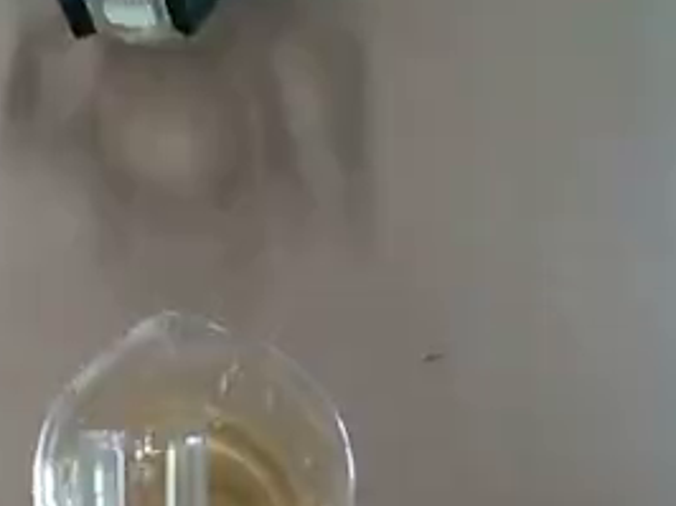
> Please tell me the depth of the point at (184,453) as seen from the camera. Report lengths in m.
Approximately 0.161 m
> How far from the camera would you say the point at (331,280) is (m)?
Approximately 0.372 m
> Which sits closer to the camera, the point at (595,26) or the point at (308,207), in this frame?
The point at (308,207)
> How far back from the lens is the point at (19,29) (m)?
Approximately 0.400 m
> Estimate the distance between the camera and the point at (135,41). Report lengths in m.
Approximately 0.406 m
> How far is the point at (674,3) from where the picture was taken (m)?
Approximately 0.463 m
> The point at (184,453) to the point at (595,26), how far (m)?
Approximately 0.343 m
